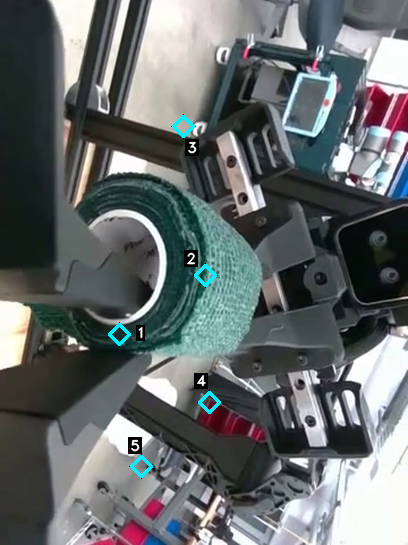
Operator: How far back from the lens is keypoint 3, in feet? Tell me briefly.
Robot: The image puts keypoint 3 at a depth of 7.2 feet.
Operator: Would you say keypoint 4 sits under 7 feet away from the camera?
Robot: No.
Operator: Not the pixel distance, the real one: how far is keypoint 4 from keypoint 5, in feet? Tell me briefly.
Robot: Between keypoint 4 and keypoint 5, the distance is 3.5 feet.
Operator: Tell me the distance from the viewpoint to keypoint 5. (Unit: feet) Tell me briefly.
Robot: The camera is separated from keypoint 5 by 12.1 feet.
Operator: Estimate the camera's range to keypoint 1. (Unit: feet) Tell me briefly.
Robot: Keypoint 1 sits 0.3 feet from the camera.
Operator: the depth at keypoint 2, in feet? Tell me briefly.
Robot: The distance between the lens and keypoint 2 is 0.3 feet.
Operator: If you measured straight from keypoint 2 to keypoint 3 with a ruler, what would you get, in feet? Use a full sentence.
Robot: The vector from keypoint 2 to keypoint 3 has a length of 7.5 feet.
